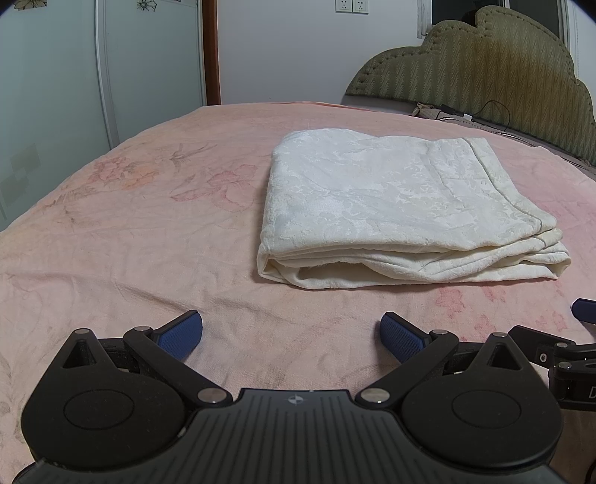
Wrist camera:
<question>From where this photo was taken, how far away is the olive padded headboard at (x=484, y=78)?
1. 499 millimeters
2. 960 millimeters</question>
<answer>2</answer>
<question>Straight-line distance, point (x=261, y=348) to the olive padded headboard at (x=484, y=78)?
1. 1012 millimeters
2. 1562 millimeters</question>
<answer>2</answer>
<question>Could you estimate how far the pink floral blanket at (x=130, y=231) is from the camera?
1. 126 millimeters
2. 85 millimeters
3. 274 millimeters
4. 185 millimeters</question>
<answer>4</answer>
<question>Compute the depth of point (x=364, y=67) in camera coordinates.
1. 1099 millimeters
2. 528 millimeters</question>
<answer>1</answer>
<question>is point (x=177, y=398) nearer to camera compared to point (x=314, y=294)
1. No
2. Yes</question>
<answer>2</answer>
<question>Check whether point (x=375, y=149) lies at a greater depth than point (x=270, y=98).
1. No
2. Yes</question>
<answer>1</answer>
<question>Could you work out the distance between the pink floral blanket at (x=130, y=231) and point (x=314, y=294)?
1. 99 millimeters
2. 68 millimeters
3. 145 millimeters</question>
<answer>3</answer>
